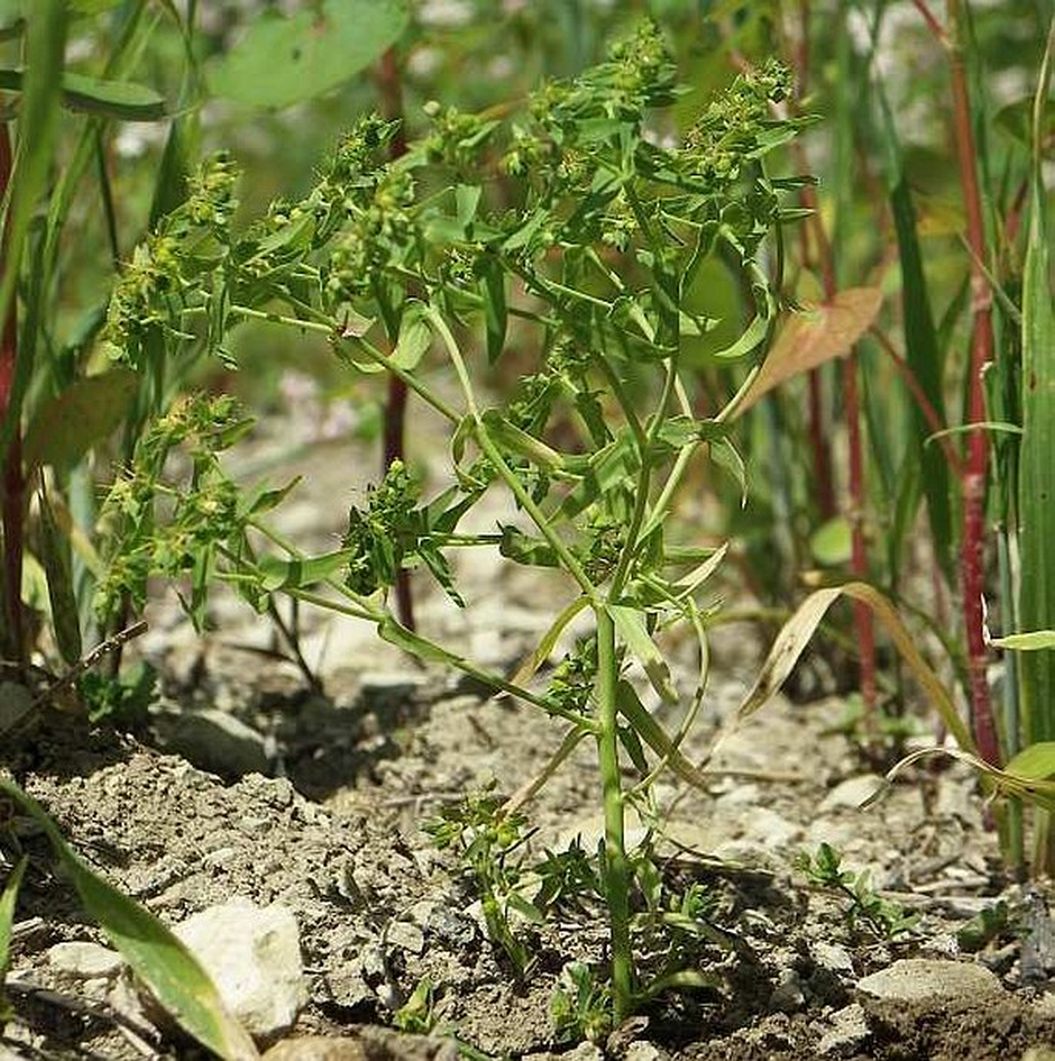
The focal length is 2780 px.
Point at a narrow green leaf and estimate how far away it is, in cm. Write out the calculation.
Position in the image: (918, 344)
Endpoints: (881, 85), (946, 575)
Size in pixels = √((946 - 881)² + (575 - 85)²) = 494 px
Physical size ≈ 9.5 cm
Depth = focal length · physical size / size in pixels = 2780 · 9.5 / 494 = 53.5 cm
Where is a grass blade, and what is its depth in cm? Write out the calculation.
Position in the image: (1037, 447)
Endpoints: (1031, 743), (1049, 34)
Size in pixels = √((1049 - 1031)² + (743 - 34)²) = 709 px
Physical size ≈ 12.4 cm
Depth = focal length · physical size / size in pixels = 2780 · 12.4 / 709 = 48.6 cm
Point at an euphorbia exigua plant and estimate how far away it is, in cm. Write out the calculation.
Position in the image: (462, 302)
Endpoints: (547, 87), (616, 1018)
Size in pixels = √((616 - 547)² + (1018 - 87)²) = 934 px
Physical size ≈ 14.5 cm
Depth = focal length · physical size / size in pixels = 2780 · 14.5 / 934 = 43.2 cm
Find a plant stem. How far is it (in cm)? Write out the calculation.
Position in the image: (396, 385)
Endpoints: (391, 48), (405, 625)
Size in pixels = √((405 - 391)² + (625 - 48)²) = 577 px
Physical size ≈ 11.9 cm
Depth = focal length · physical size / size in pixels = 2780 · 11.9 / 577 = 57.3 cm
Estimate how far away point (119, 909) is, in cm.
42.2
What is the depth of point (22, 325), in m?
0.49
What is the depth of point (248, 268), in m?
0.43
